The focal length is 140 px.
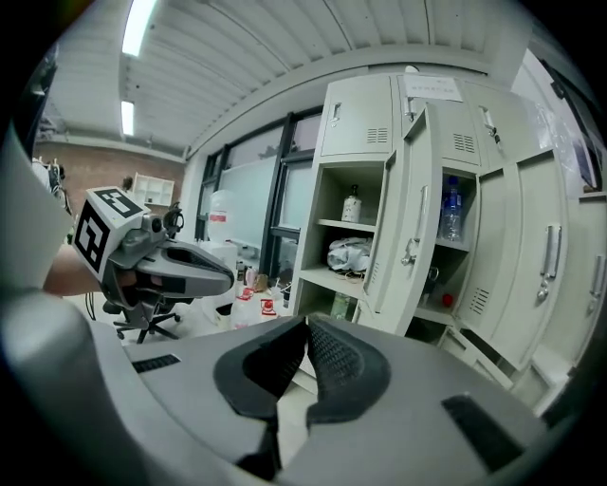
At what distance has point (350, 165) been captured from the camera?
475mm

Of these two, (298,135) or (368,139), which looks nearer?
(368,139)

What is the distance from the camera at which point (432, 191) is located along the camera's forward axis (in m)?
0.162

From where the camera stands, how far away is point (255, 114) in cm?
159.9

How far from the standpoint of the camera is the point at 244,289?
4.174ft

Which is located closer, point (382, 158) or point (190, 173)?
point (382, 158)

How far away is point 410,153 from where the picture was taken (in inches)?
9.82

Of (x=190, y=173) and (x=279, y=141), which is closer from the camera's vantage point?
(x=279, y=141)

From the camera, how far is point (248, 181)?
2.067 m

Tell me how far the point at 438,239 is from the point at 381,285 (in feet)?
0.919

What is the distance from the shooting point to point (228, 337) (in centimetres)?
6.1

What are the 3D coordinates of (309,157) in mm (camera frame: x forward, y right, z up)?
(1358, 40, 906)

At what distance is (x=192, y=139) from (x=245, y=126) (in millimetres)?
2089

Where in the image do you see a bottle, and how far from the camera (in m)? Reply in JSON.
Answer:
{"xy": [353, 205], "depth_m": 0.560}

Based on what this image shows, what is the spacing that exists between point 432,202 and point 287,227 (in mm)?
1541

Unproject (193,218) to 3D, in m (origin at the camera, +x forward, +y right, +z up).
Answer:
(3.052, -2.838, 0.645)

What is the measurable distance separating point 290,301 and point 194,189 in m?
3.883

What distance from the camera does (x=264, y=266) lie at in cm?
169.5
